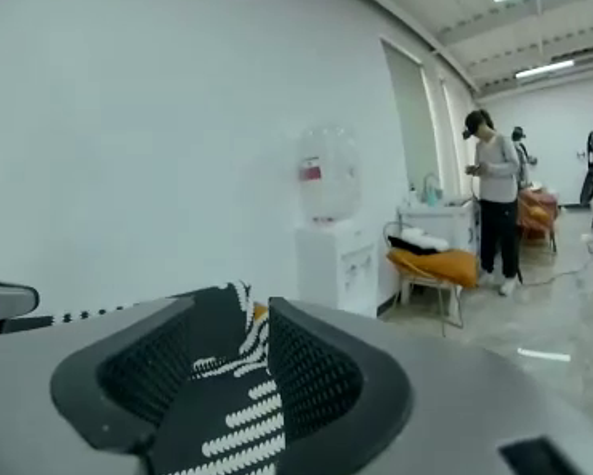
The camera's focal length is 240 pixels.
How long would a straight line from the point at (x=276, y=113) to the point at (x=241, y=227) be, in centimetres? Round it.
Somewhere around 62 centimetres.
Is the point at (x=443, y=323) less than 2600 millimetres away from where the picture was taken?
yep
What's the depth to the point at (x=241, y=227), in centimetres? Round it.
108 centimetres.
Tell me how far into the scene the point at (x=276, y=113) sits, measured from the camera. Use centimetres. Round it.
Its depth is about 115 centimetres.
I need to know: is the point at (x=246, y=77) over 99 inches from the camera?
nope
